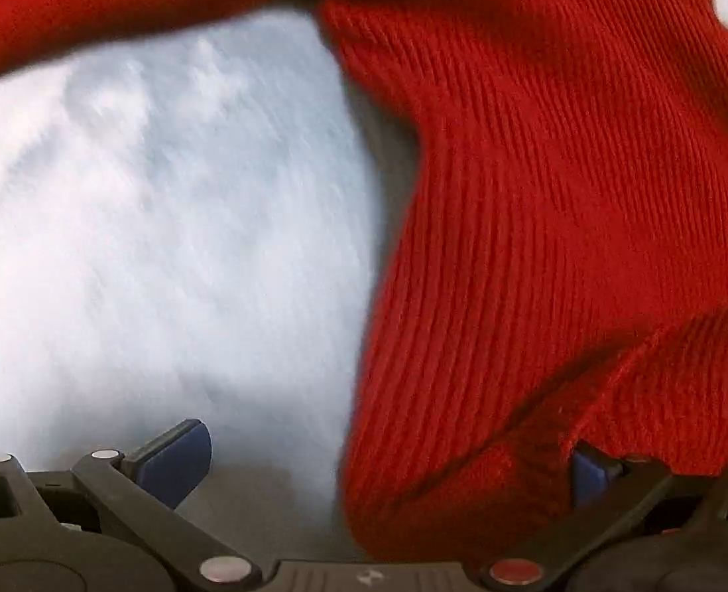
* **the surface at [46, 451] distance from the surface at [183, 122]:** 0.144 meters
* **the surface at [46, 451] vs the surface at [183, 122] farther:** The surface at [183, 122]
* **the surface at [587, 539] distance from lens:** 0.064 meters
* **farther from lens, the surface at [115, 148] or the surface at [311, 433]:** The surface at [115, 148]
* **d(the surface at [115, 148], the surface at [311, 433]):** 0.144 meters
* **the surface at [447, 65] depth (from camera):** 0.202 meters
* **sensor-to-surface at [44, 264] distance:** 0.162 meters
